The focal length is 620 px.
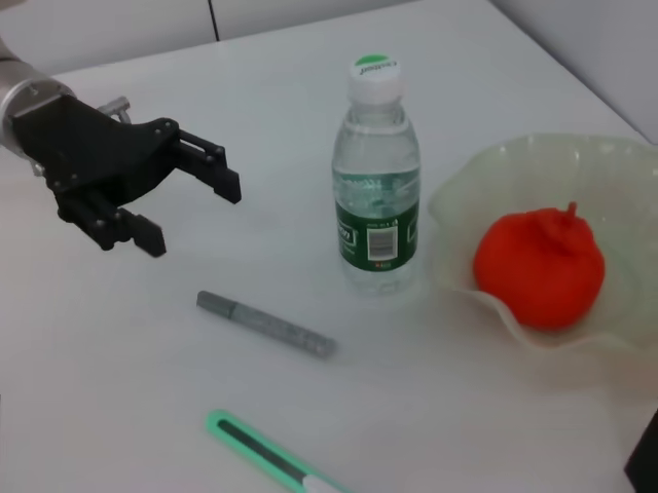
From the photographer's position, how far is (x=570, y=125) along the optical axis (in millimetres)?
617

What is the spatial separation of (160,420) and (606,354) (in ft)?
0.992

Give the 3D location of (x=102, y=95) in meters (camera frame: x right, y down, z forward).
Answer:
(-0.269, -0.176, 0.723)

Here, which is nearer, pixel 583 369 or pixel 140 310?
pixel 583 369

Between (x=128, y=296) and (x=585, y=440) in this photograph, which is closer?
(x=585, y=440)

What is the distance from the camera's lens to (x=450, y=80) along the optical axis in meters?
0.693

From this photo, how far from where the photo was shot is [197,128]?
2.166ft

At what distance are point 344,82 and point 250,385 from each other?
40.2 centimetres

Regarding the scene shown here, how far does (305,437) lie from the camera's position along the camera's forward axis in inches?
15.66

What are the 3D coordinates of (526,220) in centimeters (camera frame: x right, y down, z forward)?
(13.2, -1.9, 43.1)

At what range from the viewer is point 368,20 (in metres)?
0.809

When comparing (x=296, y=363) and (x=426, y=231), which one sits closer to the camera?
(x=296, y=363)

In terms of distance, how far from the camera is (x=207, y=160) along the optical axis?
0.395 m

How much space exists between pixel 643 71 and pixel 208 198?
420 millimetres

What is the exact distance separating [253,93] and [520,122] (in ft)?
0.956

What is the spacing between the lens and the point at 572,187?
514 mm

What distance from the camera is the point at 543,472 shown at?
14.65 inches
